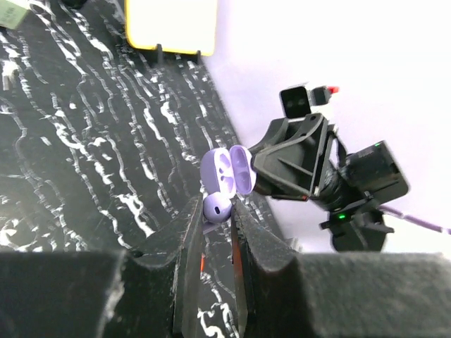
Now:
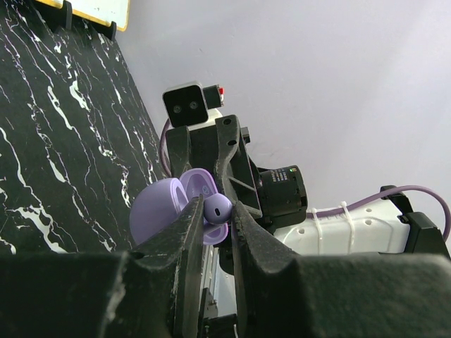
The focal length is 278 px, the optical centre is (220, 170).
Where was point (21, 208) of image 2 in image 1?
[121, 195]
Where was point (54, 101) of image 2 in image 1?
[148, 119]
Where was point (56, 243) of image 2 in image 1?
[144, 223]
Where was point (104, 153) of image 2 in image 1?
[186, 158]
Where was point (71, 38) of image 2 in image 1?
[165, 69]
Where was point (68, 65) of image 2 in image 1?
[161, 91]
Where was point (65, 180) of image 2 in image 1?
[153, 178]
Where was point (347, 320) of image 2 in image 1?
on the gripper
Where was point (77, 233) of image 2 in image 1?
[160, 218]
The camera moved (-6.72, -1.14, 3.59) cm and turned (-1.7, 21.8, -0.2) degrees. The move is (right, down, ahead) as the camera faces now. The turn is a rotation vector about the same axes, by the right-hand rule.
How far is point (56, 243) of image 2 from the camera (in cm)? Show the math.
In image 1: (144, 223)
Lens distortion: small
Without the rotation = (144, 223) rotated by (1.7, -21.8, 0.2) degrees = (11, 224)
Shift in x = 11 - 56 = -45 px
Pixels from centre = 11 - 220 = -209 px
Depth = (focal length * move right - pixels from centre * move ahead) / shift = (278 * (-6.72) - (-209) * 3.59) / (-45) = (-1868.16 - (-750.31)) / (-45) = -1117.85 / (-45) = 24.8 cm
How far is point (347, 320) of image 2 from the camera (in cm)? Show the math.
In image 1: it moves with the camera, so can't triangulate
Depth: about 3.0 cm
